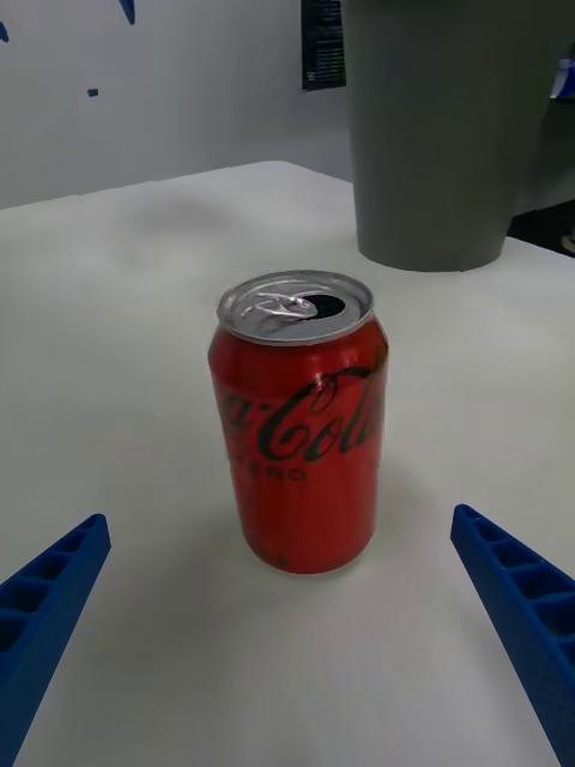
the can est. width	2.4in
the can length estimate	5.2in
